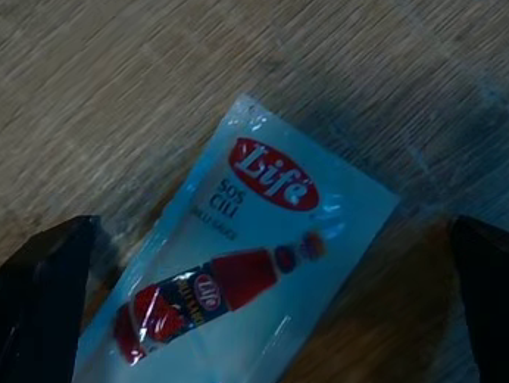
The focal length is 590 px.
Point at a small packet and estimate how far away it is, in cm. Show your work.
Position in the image: (268, 224)
Opposite edges: (122, 279), (277, 380)
Size in the image = sqrt((277 - 122)^2 + (380 - 279)^2) = 185 px
Real size ≈ 3.3 cm
Depth = focal length * real size / size in the image = 590 * 3.3 / 185 = 10.5 cm
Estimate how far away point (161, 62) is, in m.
0.110
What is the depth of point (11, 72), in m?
0.111
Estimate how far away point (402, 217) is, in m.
0.112
